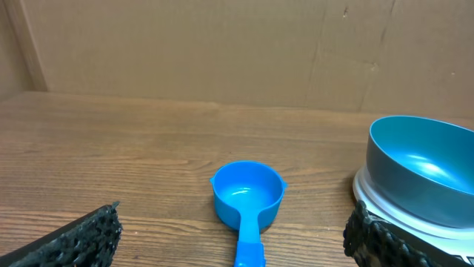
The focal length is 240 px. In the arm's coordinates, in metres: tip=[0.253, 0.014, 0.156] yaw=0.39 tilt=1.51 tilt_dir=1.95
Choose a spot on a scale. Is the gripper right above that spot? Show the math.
Scale: pixel (453, 239)
Where the gripper would land: below the picture
Gap right in the picture ≈ 0.245 m
Gap up in the picture ≈ 0.101 m
Picture right, in the arm's axes = (cos(yaw), sin(yaw)) = (cos(0.39), sin(0.39)) = (0.925, 0.380)
Picture up, in the arm's axes = (-sin(yaw), cos(yaw)) = (-0.380, 0.925)
Move = gap right × picture right + gap up × picture up = 0.245 × (0.925, 0.380) + 0.101 × (-0.380, 0.925) = (0.188, 0.187) m
Target = tip + move = (0.253, 0.014) + (0.188, 0.187) = (0.441, 0.201) m
Distance to move = √(0.188² + 0.187²) = 0.265 m
Lined up (within 0.02 m)? 0.265 ≥ 0.02, so no
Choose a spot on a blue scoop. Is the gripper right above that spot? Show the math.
Blue scoop: pixel (249, 185)
Where the gripper would land: below the picture
Gap right in the picture ≈ 0.028 m
Gap up in the picture ≈ 0.189 m
Picture right, in the arm's axes = (cos(yaw), sin(yaw)) = (cos(0.39), sin(0.39)) = (0.925, 0.380)
Picture up, in the arm's axes = (-sin(yaw), cos(yaw)) = (-0.380, 0.925)
Move = gap right × picture right + gap up × picture up = 0.028 × (0.925, 0.380) + 0.189 × (-0.380, 0.925) = (-0.046, 0.185) m
Target = tip + move = (0.253, 0.014) + (-0.046, 0.185) = (0.207, 0.199) m
Distance to move = √((-0.046)² + 0.185²) = 0.191 m
Lined up (within 0.02 m)? 0.191 ≥ 0.02, so no
